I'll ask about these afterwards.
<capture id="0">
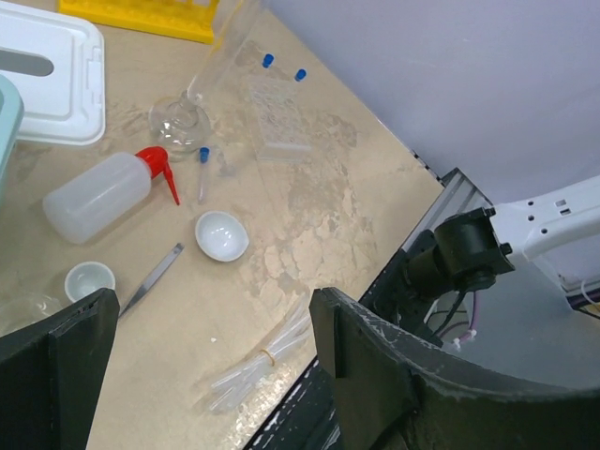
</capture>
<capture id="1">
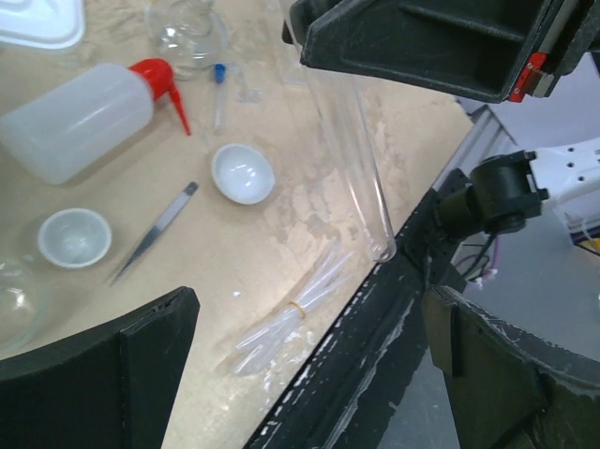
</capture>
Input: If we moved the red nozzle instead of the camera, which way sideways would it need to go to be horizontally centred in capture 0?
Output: right
